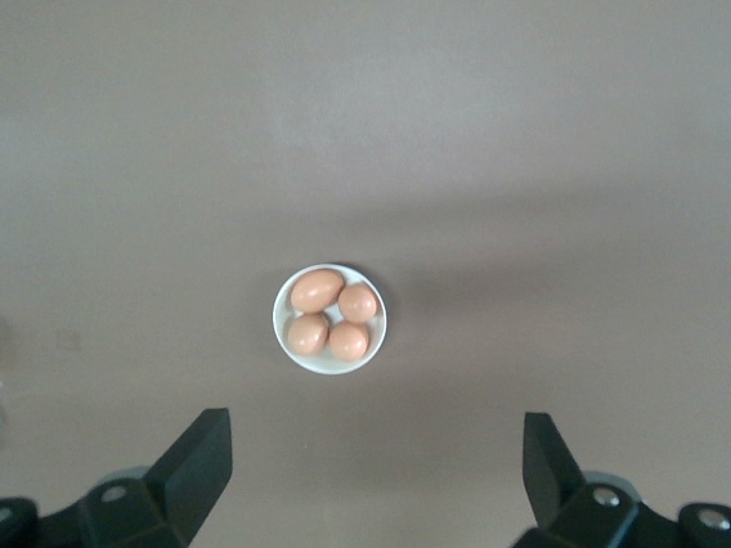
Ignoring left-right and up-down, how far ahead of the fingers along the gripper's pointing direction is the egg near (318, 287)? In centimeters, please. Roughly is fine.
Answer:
36 cm from the fingertips.
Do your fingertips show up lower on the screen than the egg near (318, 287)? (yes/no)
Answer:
Yes.
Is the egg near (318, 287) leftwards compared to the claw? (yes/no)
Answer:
Yes
